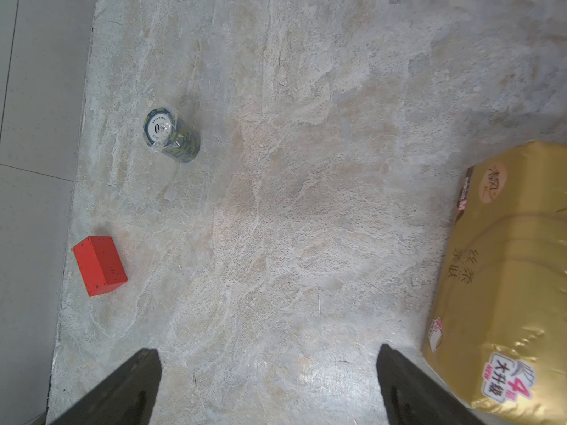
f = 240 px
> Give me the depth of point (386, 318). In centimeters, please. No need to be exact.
22 centimeters.
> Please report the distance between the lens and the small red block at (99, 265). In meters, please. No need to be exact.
0.24 meters.
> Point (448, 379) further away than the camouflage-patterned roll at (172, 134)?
No.
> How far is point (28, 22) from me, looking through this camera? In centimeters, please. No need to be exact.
28 centimeters.
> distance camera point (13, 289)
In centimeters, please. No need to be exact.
27 centimeters.
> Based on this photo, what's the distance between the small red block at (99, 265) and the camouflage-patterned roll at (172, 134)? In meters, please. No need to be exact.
0.16 meters.
